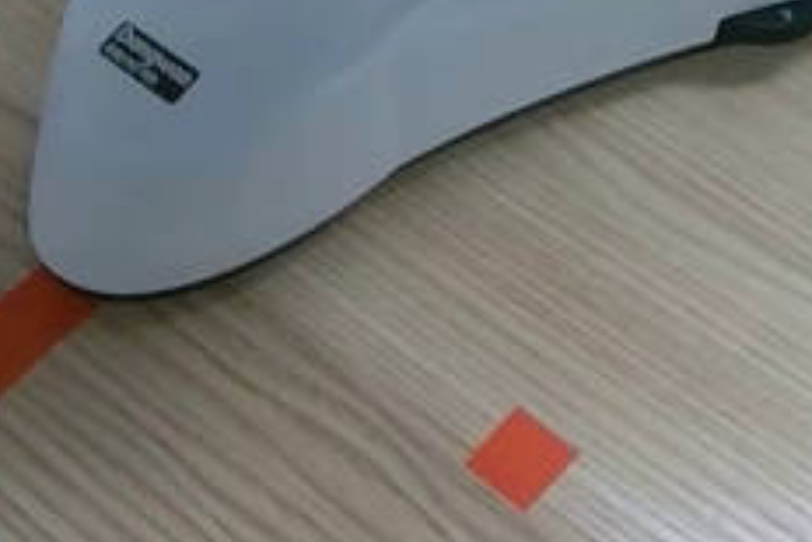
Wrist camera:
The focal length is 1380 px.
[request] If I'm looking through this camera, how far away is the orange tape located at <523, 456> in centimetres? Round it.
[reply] Roughly 32 centimetres.
